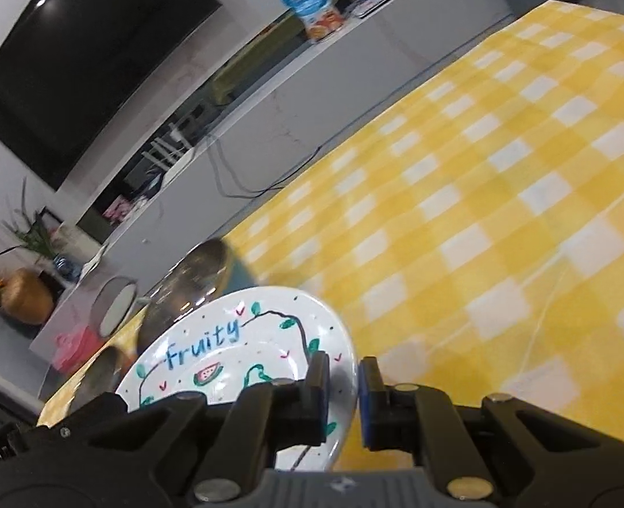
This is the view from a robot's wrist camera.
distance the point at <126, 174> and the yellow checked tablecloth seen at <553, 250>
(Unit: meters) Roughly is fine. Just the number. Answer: 1.98
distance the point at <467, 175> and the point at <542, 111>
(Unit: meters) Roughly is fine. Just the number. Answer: 0.08
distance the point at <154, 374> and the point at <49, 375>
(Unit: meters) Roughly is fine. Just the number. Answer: 2.77
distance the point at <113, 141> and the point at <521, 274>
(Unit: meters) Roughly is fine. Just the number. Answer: 1.93
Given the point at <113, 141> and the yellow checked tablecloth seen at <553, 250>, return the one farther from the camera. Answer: point at <113, 141>
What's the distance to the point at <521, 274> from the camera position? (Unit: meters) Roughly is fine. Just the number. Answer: 0.21
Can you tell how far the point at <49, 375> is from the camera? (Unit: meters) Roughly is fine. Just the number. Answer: 2.32
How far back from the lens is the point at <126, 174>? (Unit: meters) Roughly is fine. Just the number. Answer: 1.87
